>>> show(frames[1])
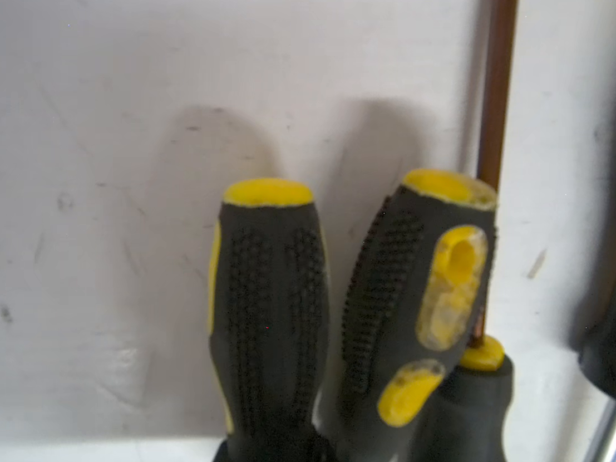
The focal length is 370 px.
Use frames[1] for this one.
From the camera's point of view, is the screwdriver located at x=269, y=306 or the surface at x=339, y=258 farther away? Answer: the surface at x=339, y=258
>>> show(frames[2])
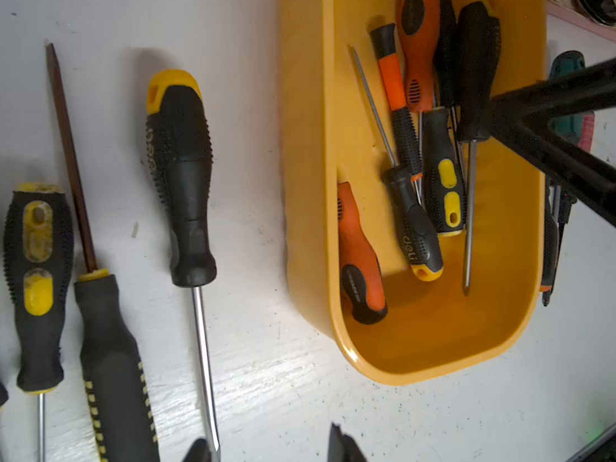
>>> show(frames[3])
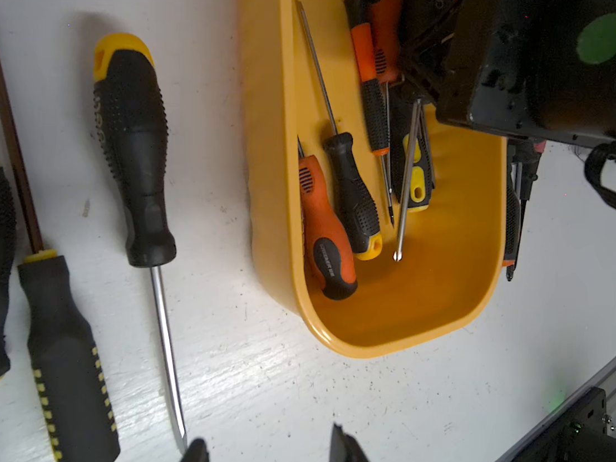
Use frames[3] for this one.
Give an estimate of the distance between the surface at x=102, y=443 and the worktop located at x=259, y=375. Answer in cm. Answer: roughly 9.5cm
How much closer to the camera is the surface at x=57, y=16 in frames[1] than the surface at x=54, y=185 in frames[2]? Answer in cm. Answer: 9.4cm
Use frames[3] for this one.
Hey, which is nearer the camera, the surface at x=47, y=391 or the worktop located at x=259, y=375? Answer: the surface at x=47, y=391
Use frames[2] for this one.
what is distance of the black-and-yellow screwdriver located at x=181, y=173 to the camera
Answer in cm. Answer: roughly 16.6cm
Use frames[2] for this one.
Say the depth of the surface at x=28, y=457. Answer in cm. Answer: roughly 15.8cm
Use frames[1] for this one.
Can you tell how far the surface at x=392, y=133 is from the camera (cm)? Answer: roughly 8.6cm
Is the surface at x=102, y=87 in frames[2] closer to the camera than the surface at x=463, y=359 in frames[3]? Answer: yep
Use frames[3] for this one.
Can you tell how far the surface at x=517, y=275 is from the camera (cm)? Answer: roughly 39.2cm
